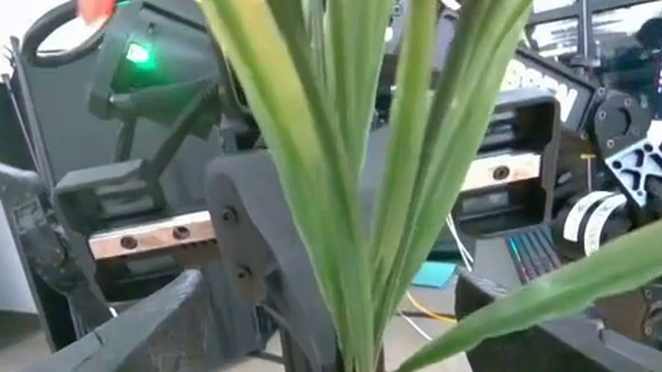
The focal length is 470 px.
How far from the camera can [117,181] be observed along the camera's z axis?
0.164 m

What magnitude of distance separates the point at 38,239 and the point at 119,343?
0.584 metres

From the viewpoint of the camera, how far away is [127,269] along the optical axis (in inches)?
6.94

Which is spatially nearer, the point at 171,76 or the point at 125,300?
the point at 125,300

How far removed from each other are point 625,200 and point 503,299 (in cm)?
28.4

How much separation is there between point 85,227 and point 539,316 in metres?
0.155

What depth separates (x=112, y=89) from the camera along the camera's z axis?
216 mm

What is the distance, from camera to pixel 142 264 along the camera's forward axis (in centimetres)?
17.6

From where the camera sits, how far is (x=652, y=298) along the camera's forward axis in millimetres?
321

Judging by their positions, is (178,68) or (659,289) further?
(659,289)

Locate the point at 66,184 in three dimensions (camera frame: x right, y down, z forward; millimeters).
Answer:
(-94, -1, 158)

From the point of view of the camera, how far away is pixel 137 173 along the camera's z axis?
0.166m

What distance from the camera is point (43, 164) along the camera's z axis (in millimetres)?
1929

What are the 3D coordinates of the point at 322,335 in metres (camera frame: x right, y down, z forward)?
(-0.002, 0.035, 0.107)

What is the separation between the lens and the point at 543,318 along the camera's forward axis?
8.0 centimetres

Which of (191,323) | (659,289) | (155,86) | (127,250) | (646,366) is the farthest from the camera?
(659,289)

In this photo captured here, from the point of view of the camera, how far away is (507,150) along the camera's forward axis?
0.177 meters

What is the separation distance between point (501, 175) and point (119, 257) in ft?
0.487

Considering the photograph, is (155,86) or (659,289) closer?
(155,86)

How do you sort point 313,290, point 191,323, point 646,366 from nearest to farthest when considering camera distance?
point 646,366 → point 191,323 → point 313,290

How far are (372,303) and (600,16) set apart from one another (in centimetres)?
351.5

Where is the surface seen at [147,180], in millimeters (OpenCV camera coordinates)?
(-69, -2, 170)

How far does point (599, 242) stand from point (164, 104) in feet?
0.967
